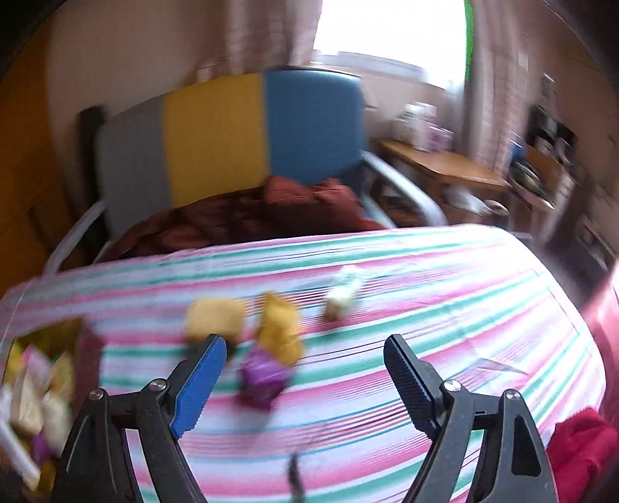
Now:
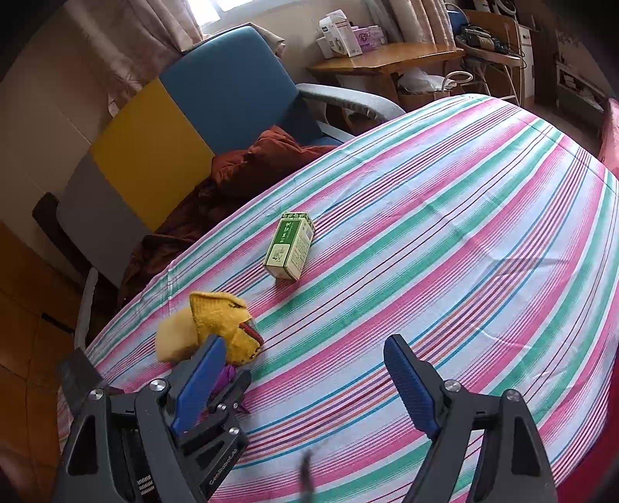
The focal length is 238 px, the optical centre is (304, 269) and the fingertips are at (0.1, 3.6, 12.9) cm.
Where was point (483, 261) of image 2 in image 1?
[472, 355]
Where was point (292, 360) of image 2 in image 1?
[326, 378]
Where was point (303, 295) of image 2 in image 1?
[342, 333]
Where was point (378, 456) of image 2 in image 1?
[378, 468]
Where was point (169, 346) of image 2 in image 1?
[205, 324]
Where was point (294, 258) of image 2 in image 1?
[348, 303]
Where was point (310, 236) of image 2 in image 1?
[357, 291]
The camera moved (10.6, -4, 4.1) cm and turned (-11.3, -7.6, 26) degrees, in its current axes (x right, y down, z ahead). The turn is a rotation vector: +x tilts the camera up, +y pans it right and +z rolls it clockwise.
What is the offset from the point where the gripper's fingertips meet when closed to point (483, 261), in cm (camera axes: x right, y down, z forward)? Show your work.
In image 1: (472, 355)
Lens distortion: too large to triangulate
Estimated depth ≈ 17.9 cm
Right of the camera ≈ 17.0 cm
Down from the camera ≈ -0.8 cm
From the fingertips = (right, down, depth) - fingertips = (17.0, -0.8, 17.9) - (0.1, 3.6, 12.9) = (16.9, -4.4, 5.0) cm
Would closing now pinch that exact spot? no
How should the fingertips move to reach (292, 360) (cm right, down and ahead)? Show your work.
In image 1: (326, 378)
Lens distortion: too large to triangulate
Estimated depth ≈ 21.2 cm
Right of the camera ≈ -1.1 cm
Down from the camera ≈ 8.5 cm
From the fingertips = (right, down, depth) - fingertips = (-1.1, 8.5, 21.2) - (0.1, 3.6, 12.9) = (-1.2, 4.9, 8.3) cm
Would closing now pinch that exact spot? no
